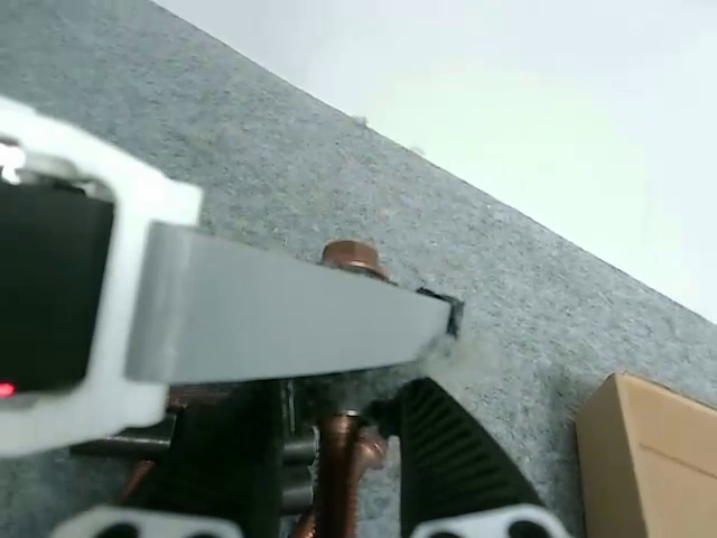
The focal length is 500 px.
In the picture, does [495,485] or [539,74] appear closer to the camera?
[495,485]

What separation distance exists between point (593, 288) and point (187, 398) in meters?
0.312

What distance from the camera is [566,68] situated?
1.245 ft

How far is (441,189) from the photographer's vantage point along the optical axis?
43.1 cm

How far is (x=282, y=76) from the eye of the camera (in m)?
0.495

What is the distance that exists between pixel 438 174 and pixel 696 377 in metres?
0.250

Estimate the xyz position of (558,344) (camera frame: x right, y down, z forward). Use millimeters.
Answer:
(119, 48, 323)

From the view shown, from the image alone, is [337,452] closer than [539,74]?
Yes

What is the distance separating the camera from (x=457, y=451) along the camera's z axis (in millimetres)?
94

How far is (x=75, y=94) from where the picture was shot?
35.3cm

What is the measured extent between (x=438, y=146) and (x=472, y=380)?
0.819ft

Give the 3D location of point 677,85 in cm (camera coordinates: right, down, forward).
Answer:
(21.3, -12.8, 35.3)

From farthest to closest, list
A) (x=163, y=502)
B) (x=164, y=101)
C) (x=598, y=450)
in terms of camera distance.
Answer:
(x=164, y=101), (x=598, y=450), (x=163, y=502)

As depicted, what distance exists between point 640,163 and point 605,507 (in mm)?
270

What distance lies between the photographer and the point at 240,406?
10.2 cm

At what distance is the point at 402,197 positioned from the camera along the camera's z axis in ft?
1.307

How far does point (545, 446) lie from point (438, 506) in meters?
0.197

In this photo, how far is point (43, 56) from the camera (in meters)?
0.379

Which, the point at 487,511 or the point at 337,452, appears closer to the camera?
the point at 487,511

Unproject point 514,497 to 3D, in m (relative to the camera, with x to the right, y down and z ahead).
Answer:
(0.023, 0.037, 0.082)

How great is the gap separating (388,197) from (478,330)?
5.31 inches

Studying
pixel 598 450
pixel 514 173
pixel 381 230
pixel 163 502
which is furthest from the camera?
pixel 514 173

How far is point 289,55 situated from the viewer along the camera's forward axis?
0.482 metres
